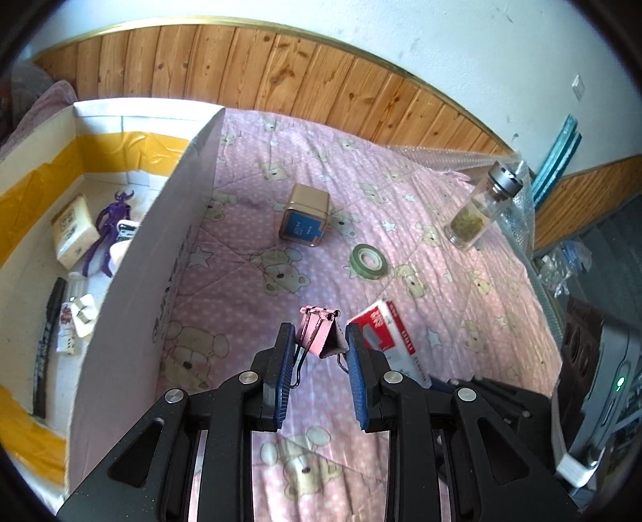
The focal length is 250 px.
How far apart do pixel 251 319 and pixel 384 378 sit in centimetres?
15.6

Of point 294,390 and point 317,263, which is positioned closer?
point 294,390

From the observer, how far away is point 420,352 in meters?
0.248

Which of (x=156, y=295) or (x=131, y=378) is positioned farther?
(x=156, y=295)

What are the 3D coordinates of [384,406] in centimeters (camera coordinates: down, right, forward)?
(4.5, 2.2, 6.9)

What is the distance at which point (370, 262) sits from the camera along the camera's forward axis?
307mm

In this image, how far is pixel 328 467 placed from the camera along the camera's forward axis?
149mm

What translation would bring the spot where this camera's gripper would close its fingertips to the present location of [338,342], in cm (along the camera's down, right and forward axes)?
(0.0, 1.0, -2.1)

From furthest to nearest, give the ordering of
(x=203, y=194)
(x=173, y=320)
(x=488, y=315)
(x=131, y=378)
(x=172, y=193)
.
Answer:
1. (x=488, y=315)
2. (x=203, y=194)
3. (x=173, y=320)
4. (x=172, y=193)
5. (x=131, y=378)

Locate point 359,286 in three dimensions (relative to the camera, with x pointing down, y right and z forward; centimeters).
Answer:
(2.2, 4.7, 27.7)

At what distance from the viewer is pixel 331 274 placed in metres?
0.275

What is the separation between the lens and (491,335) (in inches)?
12.10

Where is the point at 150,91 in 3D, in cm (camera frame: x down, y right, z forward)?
(-41.9, -40.0, 37.8)

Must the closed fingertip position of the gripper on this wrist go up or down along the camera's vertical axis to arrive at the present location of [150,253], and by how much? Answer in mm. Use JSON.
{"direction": "up", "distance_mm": 42}

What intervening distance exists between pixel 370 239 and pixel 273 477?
301 millimetres

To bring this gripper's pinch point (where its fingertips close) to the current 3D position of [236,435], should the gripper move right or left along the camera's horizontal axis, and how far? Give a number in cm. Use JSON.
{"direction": "left", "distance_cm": 2.1}

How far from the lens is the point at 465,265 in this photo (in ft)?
1.297

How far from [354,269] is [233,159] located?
250mm

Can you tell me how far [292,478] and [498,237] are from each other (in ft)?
2.390

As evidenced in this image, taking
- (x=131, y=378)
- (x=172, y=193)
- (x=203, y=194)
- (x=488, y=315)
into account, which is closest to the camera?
(x=131, y=378)

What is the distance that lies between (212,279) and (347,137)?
489mm

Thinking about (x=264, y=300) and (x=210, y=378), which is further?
(x=264, y=300)

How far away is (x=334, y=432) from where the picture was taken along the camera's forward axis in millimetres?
170

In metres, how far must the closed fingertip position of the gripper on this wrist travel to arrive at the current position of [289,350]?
0.032

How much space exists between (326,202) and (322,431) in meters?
0.232

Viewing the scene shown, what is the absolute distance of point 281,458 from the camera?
14.4 cm

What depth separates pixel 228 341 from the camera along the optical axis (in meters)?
0.191
